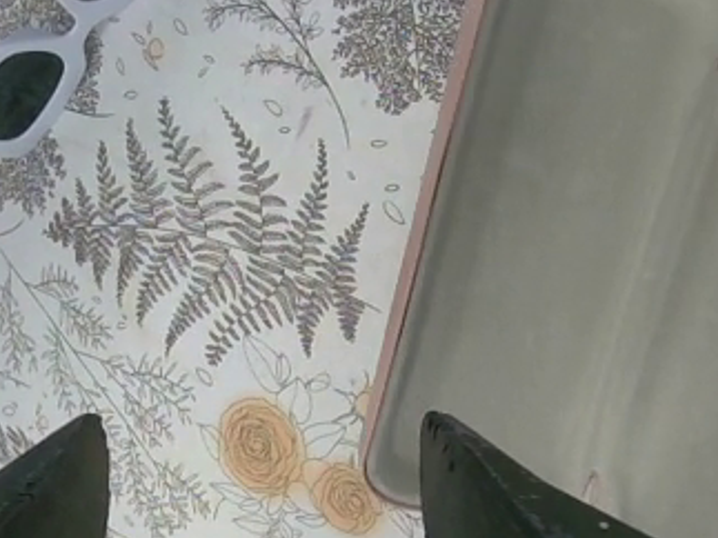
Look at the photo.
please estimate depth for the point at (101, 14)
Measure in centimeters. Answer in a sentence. The point at (101, 14) appears at a camera distance of 33.3 cm.
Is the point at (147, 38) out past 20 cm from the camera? Yep.
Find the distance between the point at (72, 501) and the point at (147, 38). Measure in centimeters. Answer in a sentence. Going straight from the point at (72, 501) to the point at (147, 38) covers 25.7 cm.
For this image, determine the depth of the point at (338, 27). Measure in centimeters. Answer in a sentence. Seen from the camera, the point at (338, 27) lies at a depth of 30.0 cm.
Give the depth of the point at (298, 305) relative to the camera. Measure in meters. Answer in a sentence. The point at (298, 305) sits 0.320 m from the camera.
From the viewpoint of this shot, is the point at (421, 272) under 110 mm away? Nope.
